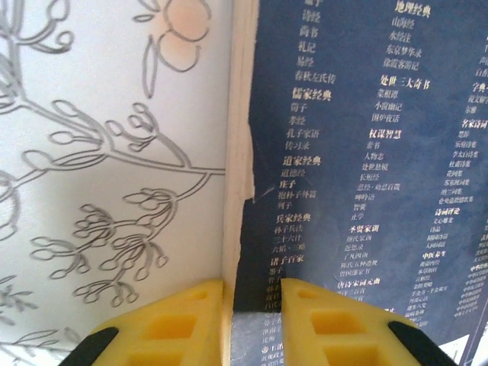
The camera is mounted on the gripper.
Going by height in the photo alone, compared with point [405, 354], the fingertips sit higher.
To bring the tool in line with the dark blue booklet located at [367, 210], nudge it right.
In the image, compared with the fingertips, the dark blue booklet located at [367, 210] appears higher.
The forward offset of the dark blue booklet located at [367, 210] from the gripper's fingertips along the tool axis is 0.008 m.
